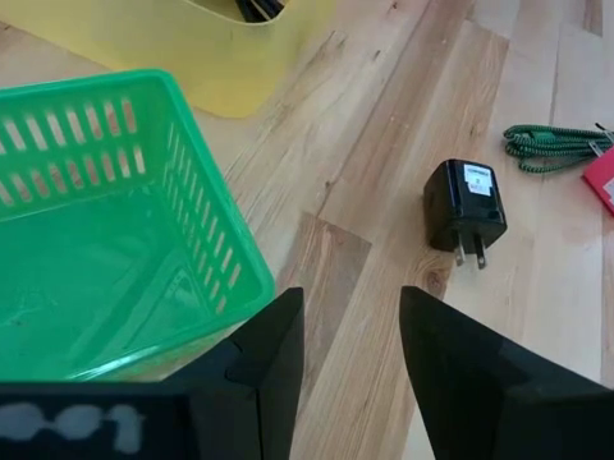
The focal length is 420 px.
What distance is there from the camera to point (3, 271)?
172 mm

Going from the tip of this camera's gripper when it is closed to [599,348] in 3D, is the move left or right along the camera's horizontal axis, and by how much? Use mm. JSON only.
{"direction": "right", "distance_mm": 139}

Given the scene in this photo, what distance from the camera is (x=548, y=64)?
347mm

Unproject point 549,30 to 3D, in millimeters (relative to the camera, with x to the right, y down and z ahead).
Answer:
(228, -188, 381)

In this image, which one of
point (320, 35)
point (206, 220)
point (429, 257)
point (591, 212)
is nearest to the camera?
point (206, 220)

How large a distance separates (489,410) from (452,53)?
1.068ft

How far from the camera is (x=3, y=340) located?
15.9 cm

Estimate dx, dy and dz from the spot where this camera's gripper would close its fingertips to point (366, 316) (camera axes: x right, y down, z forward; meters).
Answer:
(0.015, 0.020, 0.084)

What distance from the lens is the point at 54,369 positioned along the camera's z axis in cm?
15.7

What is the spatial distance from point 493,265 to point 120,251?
0.620 feet

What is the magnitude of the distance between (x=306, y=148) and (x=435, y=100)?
0.368 ft

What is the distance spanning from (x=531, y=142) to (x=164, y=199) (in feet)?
0.779

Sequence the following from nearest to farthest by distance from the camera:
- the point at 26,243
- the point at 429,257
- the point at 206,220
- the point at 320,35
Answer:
1. the point at 206,220
2. the point at 26,243
3. the point at 429,257
4. the point at 320,35

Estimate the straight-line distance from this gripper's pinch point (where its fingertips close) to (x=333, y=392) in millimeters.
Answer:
79

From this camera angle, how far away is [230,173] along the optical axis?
0.222 m

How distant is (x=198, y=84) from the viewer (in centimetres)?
22.1

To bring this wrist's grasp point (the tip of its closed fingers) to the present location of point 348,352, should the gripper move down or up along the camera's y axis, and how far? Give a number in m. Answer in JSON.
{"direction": "down", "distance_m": 0.034}

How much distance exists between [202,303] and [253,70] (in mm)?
118

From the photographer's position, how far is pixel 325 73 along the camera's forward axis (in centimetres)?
28.1

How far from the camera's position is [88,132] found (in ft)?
0.569

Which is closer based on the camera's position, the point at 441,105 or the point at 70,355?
the point at 70,355

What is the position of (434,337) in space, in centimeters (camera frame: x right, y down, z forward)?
(2.5, 2.1, 8.1)

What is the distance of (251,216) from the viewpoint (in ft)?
0.689

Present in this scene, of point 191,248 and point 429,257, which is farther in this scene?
point 429,257

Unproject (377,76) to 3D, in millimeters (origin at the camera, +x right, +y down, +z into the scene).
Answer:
(50, -109, 292)

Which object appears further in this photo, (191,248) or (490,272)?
(490,272)
